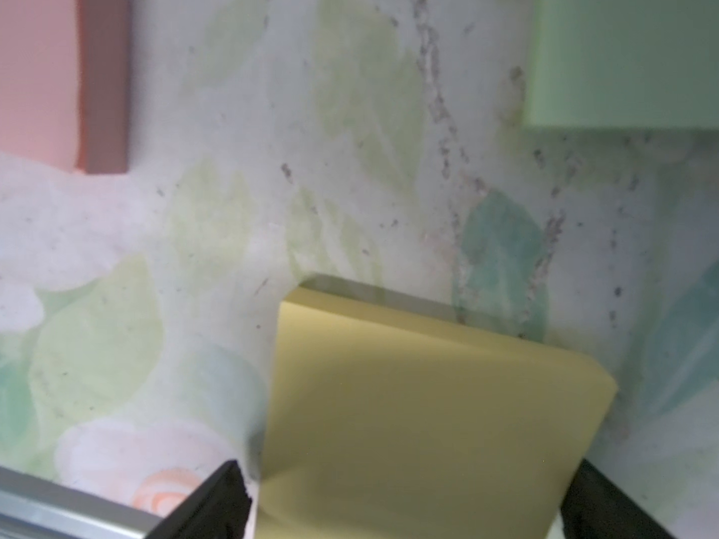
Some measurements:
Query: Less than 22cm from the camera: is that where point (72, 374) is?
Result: Yes
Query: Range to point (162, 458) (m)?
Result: 0.102m
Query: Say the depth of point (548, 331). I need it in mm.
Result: 76mm
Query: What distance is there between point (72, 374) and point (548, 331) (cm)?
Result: 12.5cm
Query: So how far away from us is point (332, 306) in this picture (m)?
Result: 0.074m
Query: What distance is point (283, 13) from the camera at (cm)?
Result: 6.9cm
